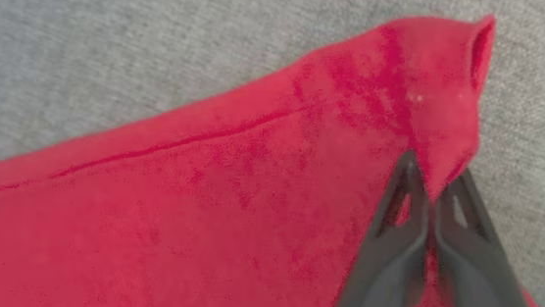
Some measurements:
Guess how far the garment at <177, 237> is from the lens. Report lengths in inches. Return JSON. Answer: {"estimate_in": 4.8}
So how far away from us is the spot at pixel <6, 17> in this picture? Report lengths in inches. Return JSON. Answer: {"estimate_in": 5.1}
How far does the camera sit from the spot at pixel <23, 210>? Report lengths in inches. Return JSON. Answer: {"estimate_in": 5.2}
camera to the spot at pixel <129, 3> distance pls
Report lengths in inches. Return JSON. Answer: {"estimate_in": 4.7}
